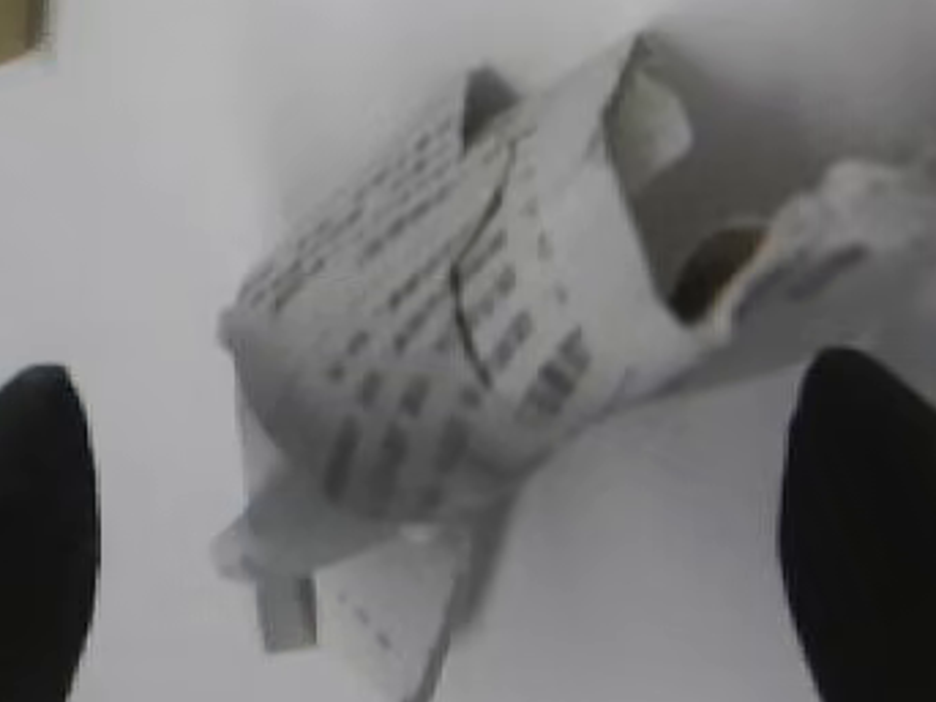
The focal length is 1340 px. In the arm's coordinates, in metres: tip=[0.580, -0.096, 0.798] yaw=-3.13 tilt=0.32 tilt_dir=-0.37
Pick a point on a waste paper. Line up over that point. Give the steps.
Waste paper: pixel (519, 310)
Where the gripper would land: (441, 460)
Offset right in the image ≈ 0.009 m
Offset up in the image ≈ 0.021 m
Image right, in the arm's axes = (cos(yaw), sin(yaw)) = (cos(-3.13), sin(-3.13)) = (-1.000, -0.012)
Image up, in the arm's axes = (-sin(yaw), cos(yaw)) = (0.012, -1.000)
Move = offset right × image right + offset up × image up = 0.009 × (-1.000, -0.012) + 0.021 × (0.012, -1.000) = (-0.009, -0.021) m
Goal = tip + move = (0.580, -0.096) + (-0.009, -0.021) = (0.571, -0.117) m
Length of the move = √((-0.009)² + (-0.021)²) = 0.023 m
Lined up before the move (within 0.02 m)? 0.023 ≥ 0.02, so no
